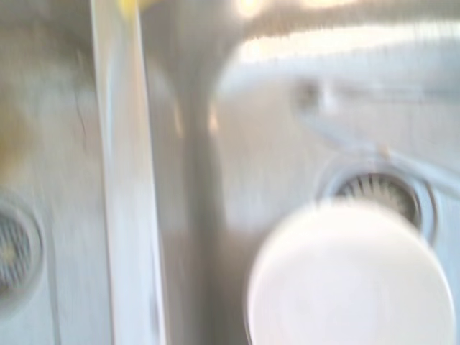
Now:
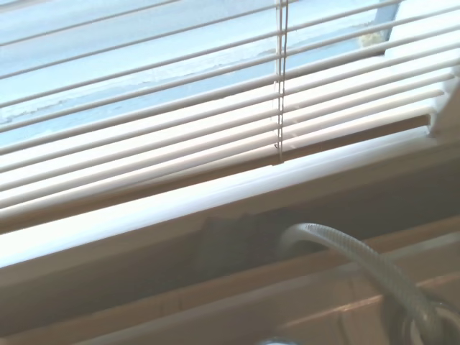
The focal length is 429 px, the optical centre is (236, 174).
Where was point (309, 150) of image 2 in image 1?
out of view
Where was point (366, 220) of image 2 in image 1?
out of view
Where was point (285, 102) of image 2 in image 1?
out of view
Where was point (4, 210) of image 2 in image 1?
out of view
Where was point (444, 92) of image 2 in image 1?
out of view
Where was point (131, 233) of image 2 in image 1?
out of view
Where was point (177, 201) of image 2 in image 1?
out of view
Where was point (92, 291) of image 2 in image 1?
out of view
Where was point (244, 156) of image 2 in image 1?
out of view
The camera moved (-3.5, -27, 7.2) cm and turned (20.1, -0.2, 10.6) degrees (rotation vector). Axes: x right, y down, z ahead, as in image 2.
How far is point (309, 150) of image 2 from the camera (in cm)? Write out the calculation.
Same point in image 1: out of view, so can't triangulate
Depth by eye ≈ 40.1 cm
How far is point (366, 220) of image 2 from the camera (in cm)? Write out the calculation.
Same point in image 1: out of view, so can't triangulate
Depth by eye ≈ 48.4 cm
